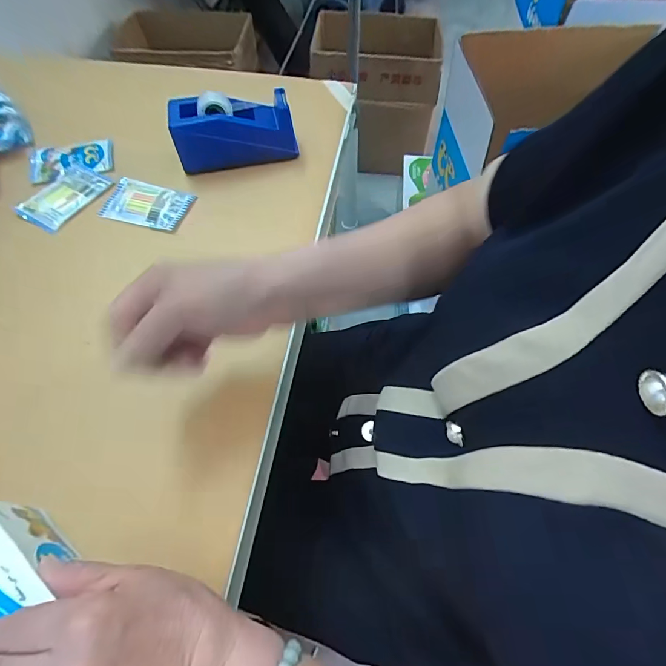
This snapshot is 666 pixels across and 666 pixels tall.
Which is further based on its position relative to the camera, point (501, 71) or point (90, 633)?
point (501, 71)

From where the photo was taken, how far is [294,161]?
1.787ft

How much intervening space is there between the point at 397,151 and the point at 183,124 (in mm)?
1070

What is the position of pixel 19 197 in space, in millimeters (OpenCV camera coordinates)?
(-402, -174, 514)

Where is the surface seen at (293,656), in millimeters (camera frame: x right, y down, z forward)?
(-23, 194, 240)

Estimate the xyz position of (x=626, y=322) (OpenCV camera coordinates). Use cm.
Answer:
(12.5, -0.5, 17.1)

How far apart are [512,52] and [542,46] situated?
0.173 ft

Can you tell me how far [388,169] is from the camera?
1.475 m

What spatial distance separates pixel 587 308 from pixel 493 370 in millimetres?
55

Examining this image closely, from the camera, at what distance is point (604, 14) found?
64.4 cm

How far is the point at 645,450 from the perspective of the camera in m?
0.159

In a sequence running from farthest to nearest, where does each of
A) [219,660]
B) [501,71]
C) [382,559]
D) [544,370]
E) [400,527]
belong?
1. [501,71]
2. [382,559]
3. [400,527]
4. [219,660]
5. [544,370]

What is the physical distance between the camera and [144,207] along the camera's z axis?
0.488 meters

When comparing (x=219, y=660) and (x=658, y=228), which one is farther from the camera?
(x=219, y=660)

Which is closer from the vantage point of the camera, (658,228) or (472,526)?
(658,228)

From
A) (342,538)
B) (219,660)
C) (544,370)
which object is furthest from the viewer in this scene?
(342,538)

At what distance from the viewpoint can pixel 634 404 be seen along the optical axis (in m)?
0.163

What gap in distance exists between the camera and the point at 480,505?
223 millimetres

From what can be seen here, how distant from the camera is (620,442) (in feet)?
0.547

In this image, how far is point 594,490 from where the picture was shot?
0.566 ft

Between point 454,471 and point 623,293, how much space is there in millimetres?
147

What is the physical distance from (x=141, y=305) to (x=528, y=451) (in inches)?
10.16

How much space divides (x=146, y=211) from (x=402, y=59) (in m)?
0.981
